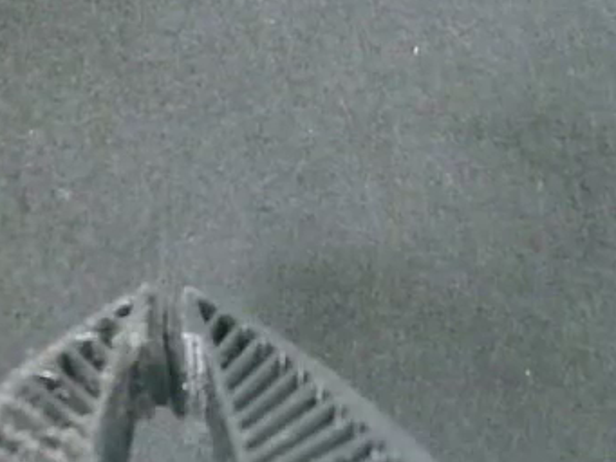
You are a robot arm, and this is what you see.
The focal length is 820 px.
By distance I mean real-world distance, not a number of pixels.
How far is the spot at (221, 98) away from the spot at (253, 112)?

0.009m

depth from camera for the spot at (253, 112)

0.196m

How much distance separates the camera from the spot at (221, 98)?

0.196m

If I'm looking through this camera, how far away is the spot at (577, 0)?

0.224m

What is the direct line distance between the spot at (577, 0) and the spot at (250, 27)?

0.088m

